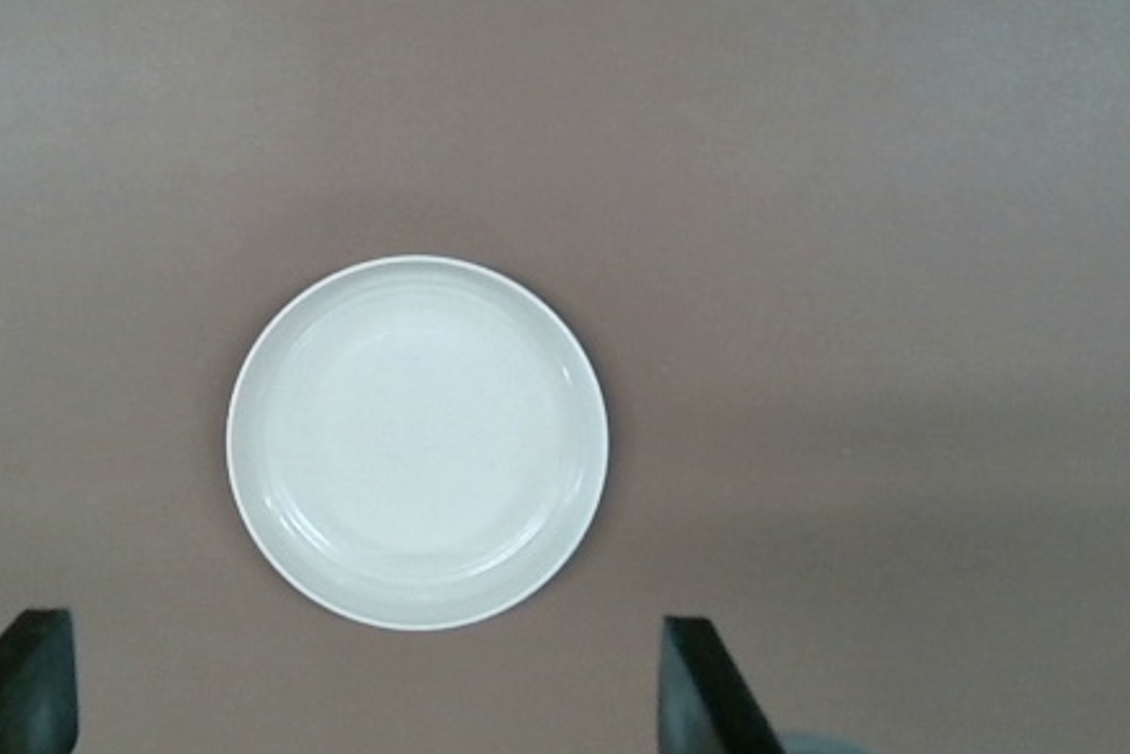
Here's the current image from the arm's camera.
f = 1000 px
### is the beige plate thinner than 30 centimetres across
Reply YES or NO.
YES.

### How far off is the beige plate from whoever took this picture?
53.3 centimetres.

